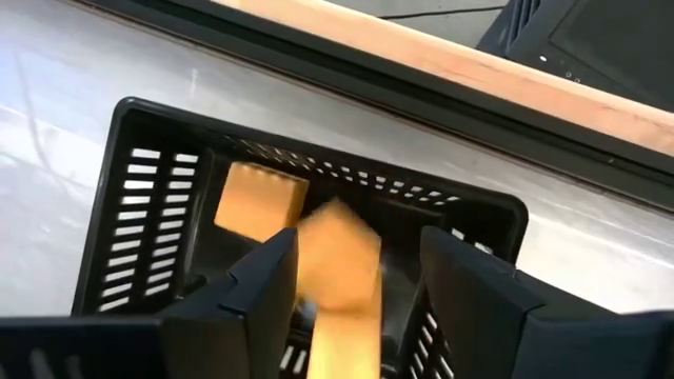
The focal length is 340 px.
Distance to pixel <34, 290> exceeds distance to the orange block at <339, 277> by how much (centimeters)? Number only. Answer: 5.9
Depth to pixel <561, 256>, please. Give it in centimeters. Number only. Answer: 15.4
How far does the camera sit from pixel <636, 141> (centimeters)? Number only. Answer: 13.7
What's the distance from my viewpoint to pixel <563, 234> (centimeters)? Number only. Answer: 15.3
